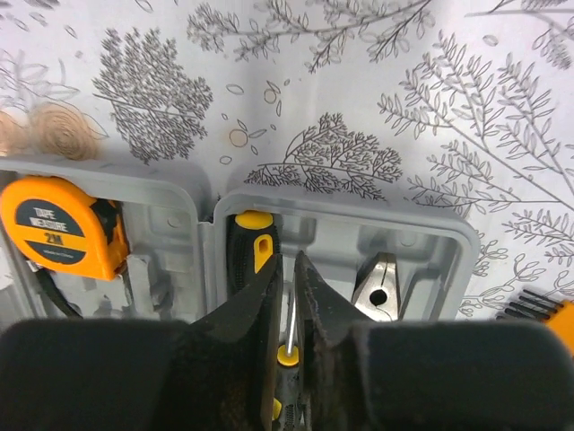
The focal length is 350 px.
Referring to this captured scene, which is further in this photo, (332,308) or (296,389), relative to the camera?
(296,389)

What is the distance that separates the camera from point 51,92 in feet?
0.57

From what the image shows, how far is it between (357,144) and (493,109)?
5.7cm

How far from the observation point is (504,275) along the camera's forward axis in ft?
0.59

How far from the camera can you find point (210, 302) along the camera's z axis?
0.19 m

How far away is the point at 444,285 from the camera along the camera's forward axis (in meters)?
0.17

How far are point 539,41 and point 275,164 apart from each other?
11.7 cm

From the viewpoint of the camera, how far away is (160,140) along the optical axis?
177mm

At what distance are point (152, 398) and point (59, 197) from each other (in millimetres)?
175

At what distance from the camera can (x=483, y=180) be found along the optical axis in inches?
6.25

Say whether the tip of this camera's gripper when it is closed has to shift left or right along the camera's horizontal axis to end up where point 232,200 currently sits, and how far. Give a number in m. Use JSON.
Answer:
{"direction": "left", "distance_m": 0.026}

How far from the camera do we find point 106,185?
17.5 centimetres

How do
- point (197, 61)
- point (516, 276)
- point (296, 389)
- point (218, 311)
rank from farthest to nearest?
point (296, 389) → point (516, 276) → point (197, 61) → point (218, 311)

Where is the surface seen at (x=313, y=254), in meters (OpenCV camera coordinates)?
(0.012, 0.018, 0.183)

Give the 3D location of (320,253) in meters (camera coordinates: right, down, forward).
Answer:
(0.016, 0.018, 0.183)

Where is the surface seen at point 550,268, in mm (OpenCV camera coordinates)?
(130, 25, 174)

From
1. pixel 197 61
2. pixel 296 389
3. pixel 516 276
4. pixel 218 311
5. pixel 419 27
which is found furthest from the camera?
pixel 296 389

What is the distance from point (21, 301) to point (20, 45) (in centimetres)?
16.1

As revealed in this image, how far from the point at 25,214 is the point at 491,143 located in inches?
8.96

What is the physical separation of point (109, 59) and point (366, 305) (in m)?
0.17

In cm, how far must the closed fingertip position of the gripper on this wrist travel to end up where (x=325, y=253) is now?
3.8

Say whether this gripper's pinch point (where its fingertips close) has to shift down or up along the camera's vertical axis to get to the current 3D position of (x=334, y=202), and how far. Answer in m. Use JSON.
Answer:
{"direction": "up", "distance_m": 0.027}

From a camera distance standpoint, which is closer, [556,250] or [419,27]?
[419,27]

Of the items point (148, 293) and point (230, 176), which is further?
point (148, 293)

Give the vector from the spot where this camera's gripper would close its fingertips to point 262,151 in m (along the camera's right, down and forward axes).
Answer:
(-0.013, -0.052, 0.021)

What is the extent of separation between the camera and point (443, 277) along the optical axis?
0.18 meters

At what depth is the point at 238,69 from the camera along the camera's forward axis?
0.507ft
